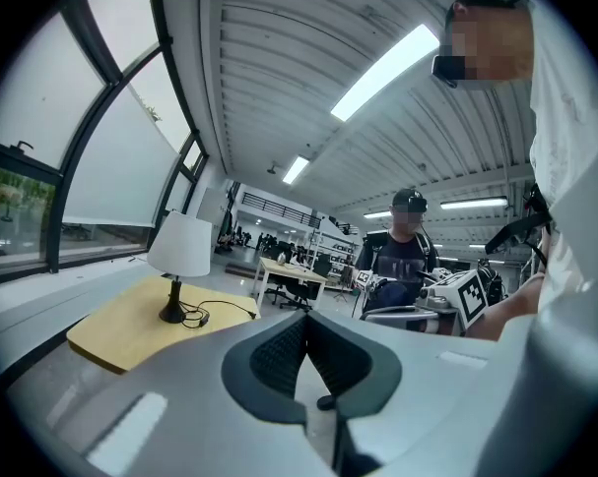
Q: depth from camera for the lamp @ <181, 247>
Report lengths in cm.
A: It's 36.1 cm away.
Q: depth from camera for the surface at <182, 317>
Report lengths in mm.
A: 415 mm or so.
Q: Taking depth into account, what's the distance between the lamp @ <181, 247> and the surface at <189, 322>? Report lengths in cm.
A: It comes to 28.4 cm.
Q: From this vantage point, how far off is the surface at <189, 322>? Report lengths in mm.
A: 422 mm.
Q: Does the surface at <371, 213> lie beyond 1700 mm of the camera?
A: Yep.
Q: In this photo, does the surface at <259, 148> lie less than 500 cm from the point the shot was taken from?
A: Yep.
